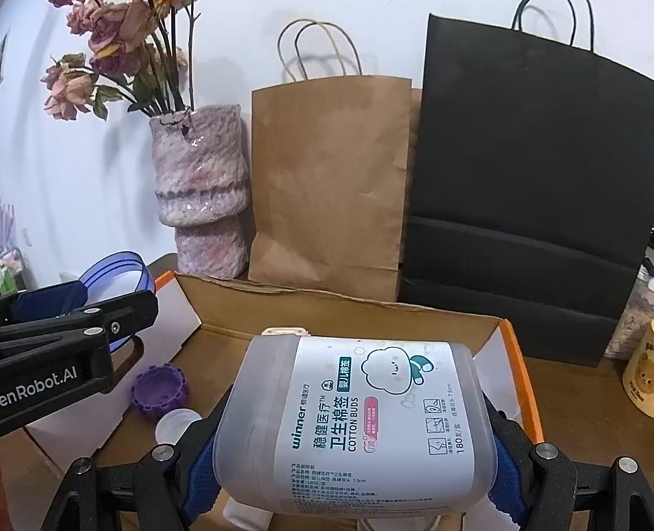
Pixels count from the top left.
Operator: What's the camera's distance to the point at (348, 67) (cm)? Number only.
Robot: 34.0
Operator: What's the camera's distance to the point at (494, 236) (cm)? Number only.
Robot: 25.8
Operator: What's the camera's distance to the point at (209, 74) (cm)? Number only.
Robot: 39.7
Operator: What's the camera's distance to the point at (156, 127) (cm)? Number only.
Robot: 31.8
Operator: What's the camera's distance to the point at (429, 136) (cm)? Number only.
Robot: 25.0
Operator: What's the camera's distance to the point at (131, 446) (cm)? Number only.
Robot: 18.7
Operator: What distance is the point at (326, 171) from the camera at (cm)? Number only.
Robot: 33.9
